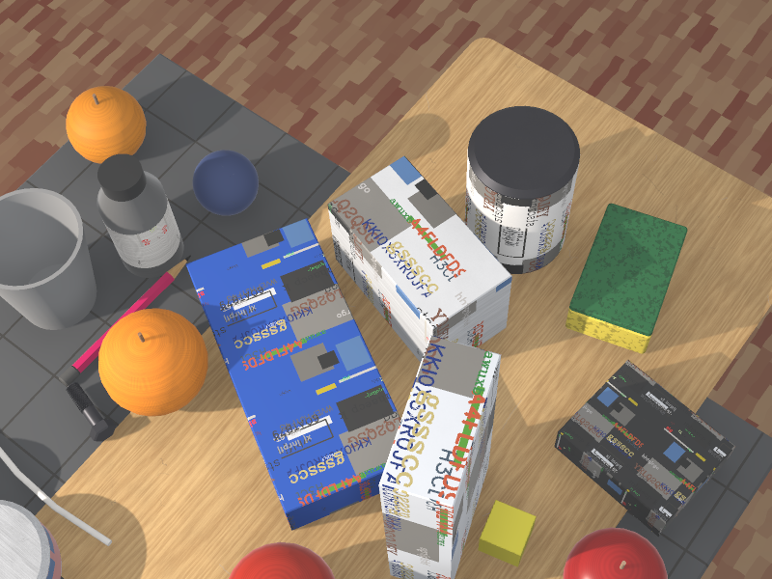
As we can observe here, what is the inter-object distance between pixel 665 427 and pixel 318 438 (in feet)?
0.739

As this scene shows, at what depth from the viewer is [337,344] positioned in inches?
31.75

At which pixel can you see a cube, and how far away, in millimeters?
[507,533], 753 millimeters

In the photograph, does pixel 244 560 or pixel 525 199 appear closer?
pixel 244 560

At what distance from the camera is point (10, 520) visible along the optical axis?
0.761 m

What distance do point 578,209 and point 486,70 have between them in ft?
0.479

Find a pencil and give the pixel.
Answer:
[138, 305]

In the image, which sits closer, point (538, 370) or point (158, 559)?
point (158, 559)

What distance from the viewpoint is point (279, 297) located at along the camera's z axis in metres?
0.825

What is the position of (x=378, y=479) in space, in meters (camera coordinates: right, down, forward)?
(-0.005, 0.122, 0.771)

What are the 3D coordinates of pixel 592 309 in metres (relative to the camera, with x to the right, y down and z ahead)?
(0.140, 0.013, 0.815)

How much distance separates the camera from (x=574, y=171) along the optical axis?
783 millimetres

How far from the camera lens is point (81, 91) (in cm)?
193.9

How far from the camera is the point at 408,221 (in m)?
0.803

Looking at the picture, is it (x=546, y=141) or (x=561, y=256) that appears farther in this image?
(x=561, y=256)

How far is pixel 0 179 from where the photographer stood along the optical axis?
1.864 m

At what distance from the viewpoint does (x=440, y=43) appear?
77.07 inches

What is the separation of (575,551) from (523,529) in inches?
1.50

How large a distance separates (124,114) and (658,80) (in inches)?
47.65
